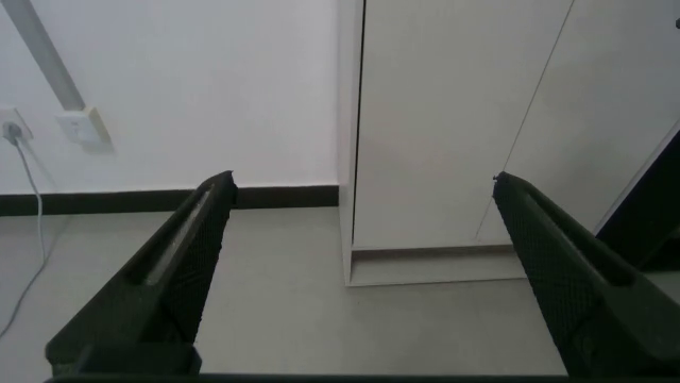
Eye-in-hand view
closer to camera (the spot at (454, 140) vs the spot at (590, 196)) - the spot at (454, 140)
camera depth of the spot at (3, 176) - 86.9 cm
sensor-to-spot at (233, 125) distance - 82.2 cm
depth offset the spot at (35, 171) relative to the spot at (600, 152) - 27.3 cm
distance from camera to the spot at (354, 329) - 74.2 cm
